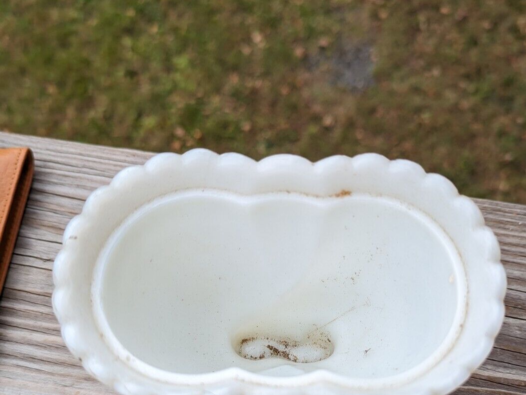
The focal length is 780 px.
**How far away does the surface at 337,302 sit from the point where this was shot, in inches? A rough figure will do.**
Around 15 inches.

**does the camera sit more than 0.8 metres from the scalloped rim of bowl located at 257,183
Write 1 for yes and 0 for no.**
0

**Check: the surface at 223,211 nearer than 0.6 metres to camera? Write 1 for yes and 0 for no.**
1

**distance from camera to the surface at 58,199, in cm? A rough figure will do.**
Estimated at 45 centimetres.

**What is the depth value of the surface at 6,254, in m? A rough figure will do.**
About 0.43 metres.

